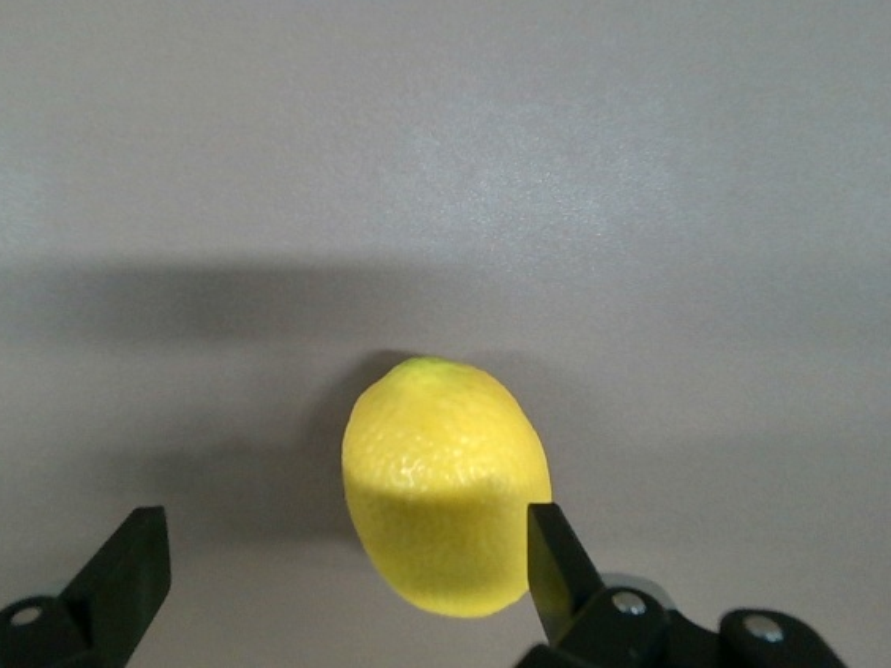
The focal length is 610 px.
How far forward of the tool tip is the lemon at pixel (446, 504), along the tool axis? In cm, please. about 0.6 cm
For alignment with the lemon at pixel (446, 504), would you move the gripper left or right? right
